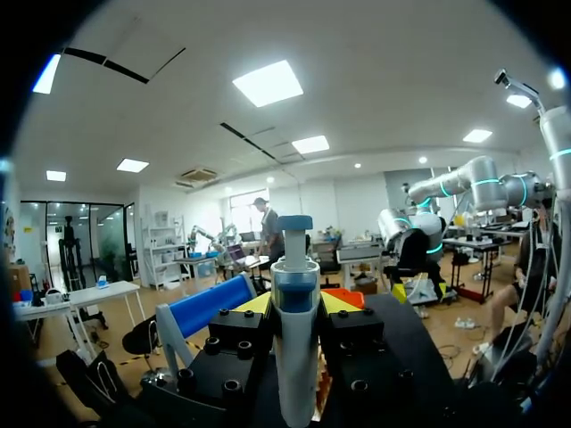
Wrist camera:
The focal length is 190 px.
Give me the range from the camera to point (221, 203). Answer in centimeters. About 630.5 centimeters.
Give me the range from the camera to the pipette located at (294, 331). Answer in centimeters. About 9.0 centimeters.
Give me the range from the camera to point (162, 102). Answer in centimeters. About 139.8 centimeters.
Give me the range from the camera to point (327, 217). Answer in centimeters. About 540.1 centimeters.
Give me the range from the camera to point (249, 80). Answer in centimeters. About 143.3 centimeters.
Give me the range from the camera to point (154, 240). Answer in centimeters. About 360.6 centimeters.
